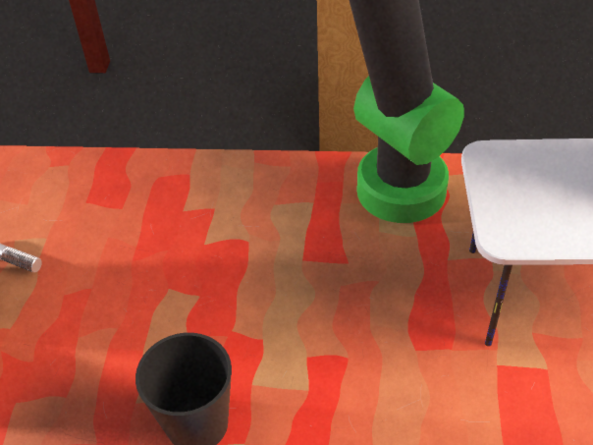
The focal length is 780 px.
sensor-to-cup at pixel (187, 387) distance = 66.9 centimeters.
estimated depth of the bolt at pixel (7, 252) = 78.4 centimeters.
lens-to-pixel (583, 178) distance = 66.2 centimeters.
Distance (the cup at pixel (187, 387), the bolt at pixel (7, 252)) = 25.5 centimeters.
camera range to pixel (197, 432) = 61.3 centimeters.
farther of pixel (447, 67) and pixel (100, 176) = Pixel (447, 67).
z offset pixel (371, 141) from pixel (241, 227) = 138.5 centimeters.
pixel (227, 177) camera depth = 87.5 centimeters.
